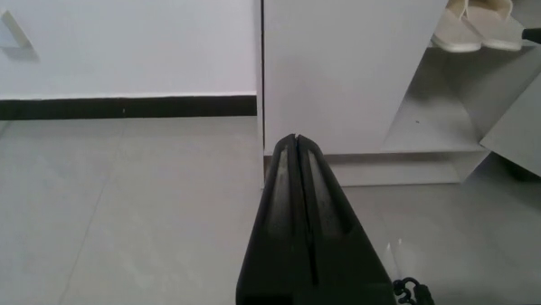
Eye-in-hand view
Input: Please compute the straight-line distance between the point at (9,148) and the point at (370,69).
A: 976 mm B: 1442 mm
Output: A
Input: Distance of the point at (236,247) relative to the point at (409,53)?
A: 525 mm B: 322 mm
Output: A
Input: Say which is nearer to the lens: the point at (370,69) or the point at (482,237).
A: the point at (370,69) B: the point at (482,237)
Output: A
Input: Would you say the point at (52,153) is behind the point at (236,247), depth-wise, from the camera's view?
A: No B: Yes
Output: B
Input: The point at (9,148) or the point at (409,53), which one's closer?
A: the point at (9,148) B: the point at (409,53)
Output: B
